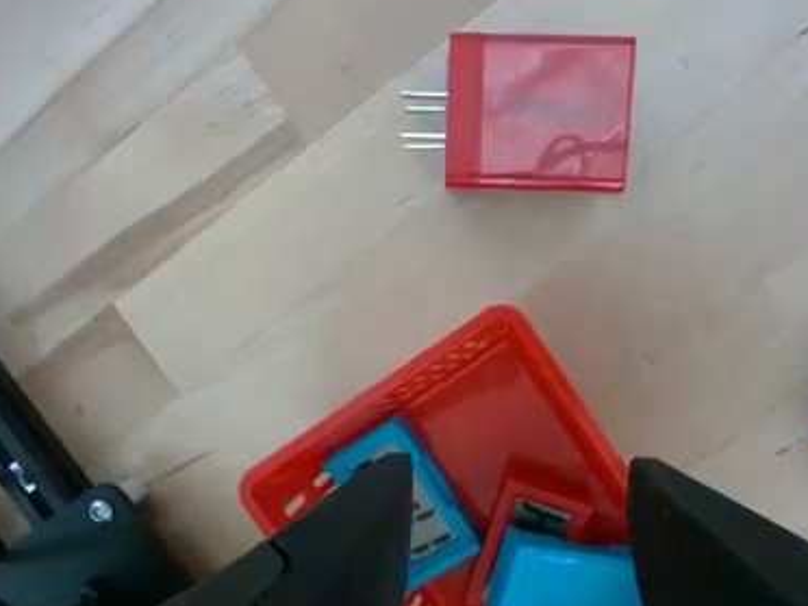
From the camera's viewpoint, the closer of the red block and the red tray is the red block.
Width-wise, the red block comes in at 4.4 cm.
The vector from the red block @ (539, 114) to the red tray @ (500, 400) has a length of 11.2 cm.
